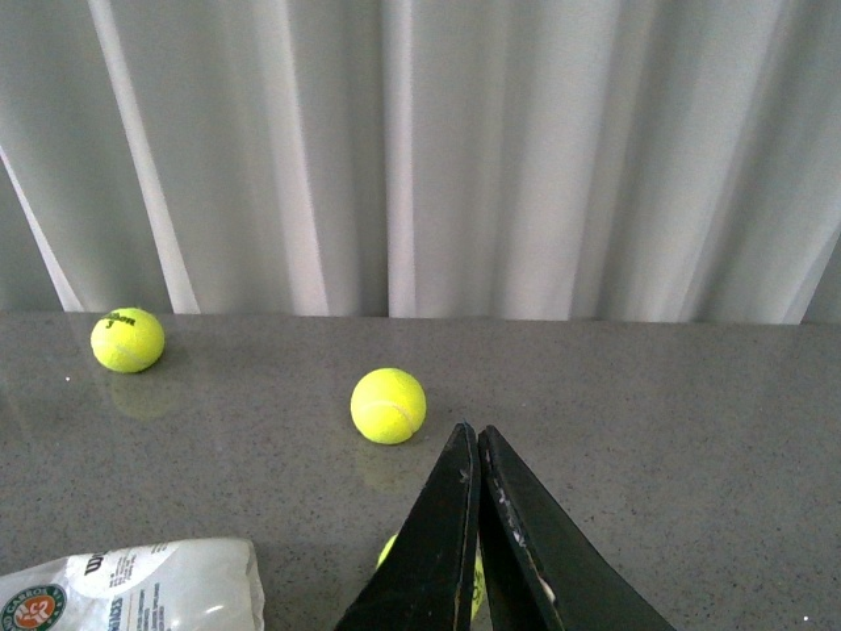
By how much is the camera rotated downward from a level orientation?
30°
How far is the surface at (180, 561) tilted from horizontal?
4°
